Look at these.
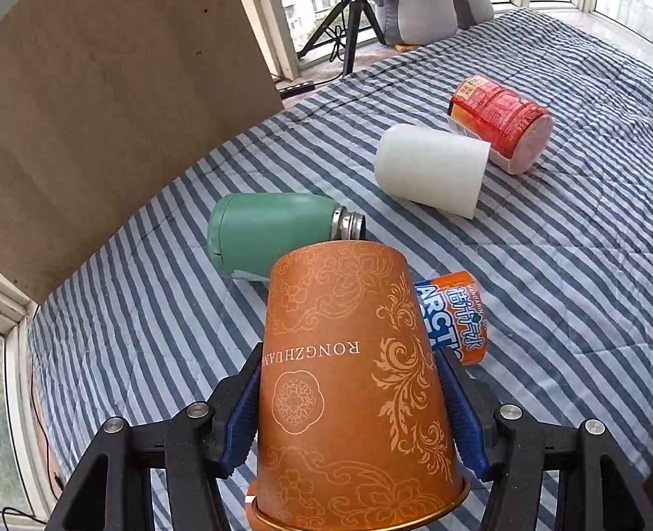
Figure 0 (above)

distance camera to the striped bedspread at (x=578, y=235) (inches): 9.3
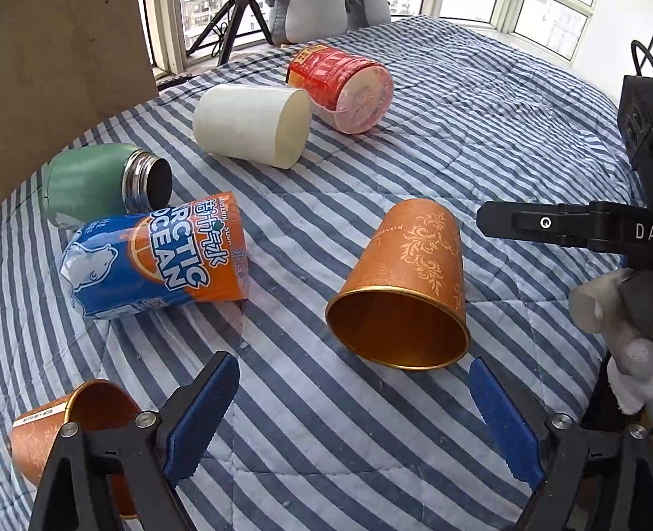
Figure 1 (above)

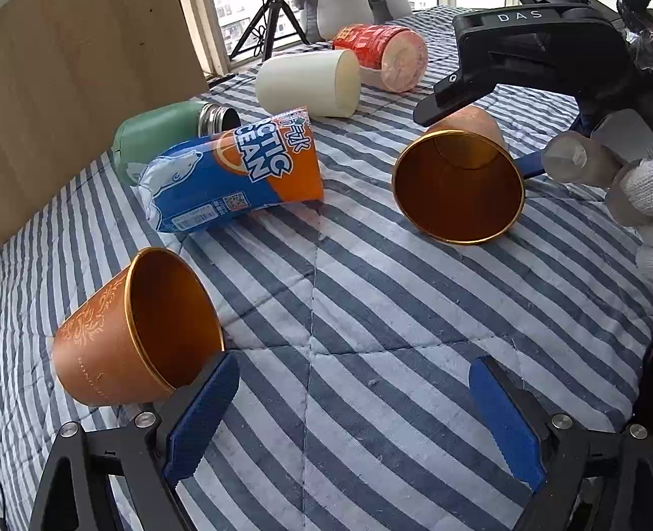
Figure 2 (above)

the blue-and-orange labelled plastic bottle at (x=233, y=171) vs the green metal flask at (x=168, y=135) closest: blue-and-orange labelled plastic bottle
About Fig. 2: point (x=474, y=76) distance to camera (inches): 4.7
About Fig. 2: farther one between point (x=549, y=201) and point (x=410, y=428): point (x=549, y=201)
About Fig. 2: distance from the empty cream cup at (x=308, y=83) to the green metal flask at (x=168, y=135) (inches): 5.5
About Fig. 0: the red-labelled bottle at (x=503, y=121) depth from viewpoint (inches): 9.5
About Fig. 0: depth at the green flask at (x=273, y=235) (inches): 9.1
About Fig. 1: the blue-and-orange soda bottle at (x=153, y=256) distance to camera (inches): 6.0
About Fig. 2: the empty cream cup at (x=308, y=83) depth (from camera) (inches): 10.3
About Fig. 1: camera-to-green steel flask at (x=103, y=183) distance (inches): 7.5
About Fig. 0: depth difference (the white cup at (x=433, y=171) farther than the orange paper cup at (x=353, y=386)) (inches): 6.7
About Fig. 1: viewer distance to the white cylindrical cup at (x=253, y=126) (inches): 9.1
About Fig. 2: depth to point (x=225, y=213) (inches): 7.9
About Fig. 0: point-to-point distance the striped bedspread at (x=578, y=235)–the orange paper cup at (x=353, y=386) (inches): 12.0
